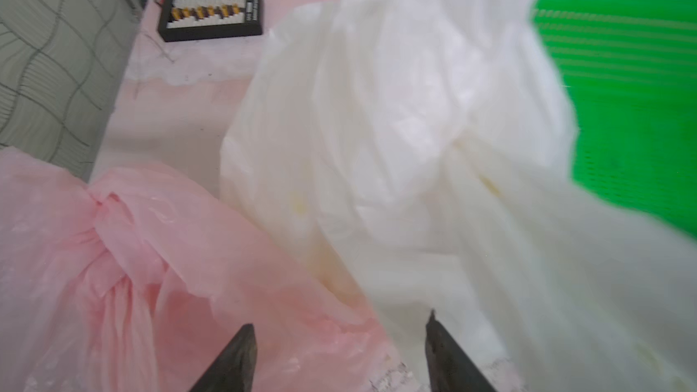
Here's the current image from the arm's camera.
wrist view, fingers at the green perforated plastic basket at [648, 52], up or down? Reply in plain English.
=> In the gripper's camera frame, the direction toward the green perforated plastic basket at [648, 52] is up.
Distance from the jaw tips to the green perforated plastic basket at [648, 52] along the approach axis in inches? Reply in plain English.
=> The gripper's remaining advance to be level with the green perforated plastic basket at [648, 52] is 10.9 in.
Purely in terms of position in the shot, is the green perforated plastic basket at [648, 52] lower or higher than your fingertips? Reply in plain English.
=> The green perforated plastic basket at [648, 52] is higher in the shot.
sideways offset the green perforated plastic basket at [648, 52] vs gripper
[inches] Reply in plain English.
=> To be in line with the green perforated plastic basket at [648, 52], the fingertips should slide 13.6 in right.
